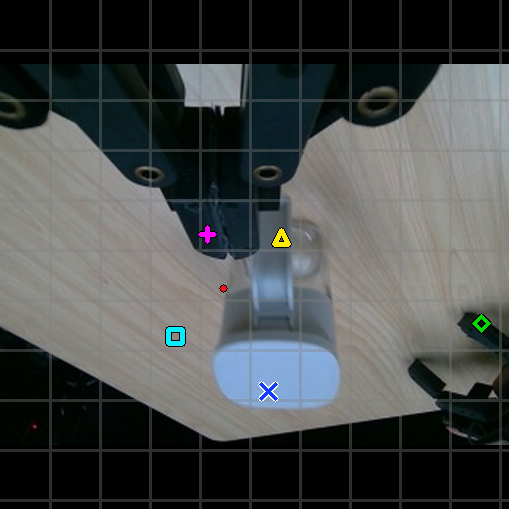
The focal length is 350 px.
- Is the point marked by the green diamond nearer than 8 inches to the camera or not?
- no
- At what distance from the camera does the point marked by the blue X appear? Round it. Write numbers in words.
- eight inches
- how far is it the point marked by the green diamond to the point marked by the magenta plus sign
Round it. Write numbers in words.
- thirteen inches
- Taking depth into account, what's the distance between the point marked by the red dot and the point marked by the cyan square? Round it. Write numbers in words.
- four inches
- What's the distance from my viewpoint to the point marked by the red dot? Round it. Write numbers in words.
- thirteen inches
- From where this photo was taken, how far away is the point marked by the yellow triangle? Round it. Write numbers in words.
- eight inches
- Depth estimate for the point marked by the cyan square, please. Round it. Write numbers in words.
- sixteen inches
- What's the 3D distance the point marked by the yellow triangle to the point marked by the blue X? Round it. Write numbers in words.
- four inches
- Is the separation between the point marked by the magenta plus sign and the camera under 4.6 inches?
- yes
